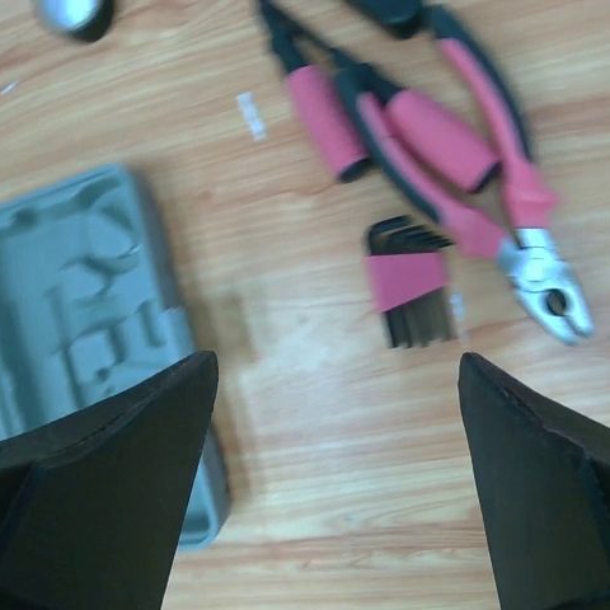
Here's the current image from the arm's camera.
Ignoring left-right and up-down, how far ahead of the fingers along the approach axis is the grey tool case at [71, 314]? about 92 millimeters
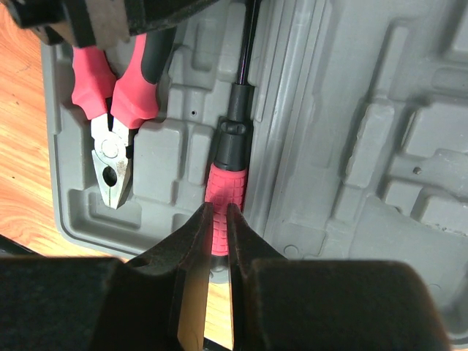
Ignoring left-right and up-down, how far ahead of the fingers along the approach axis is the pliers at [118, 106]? about 38 millimeters
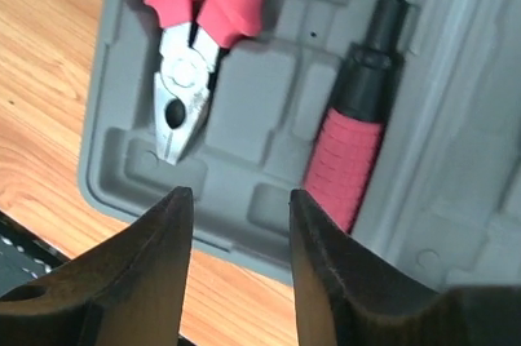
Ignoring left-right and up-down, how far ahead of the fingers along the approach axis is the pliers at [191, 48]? about 68 millimeters
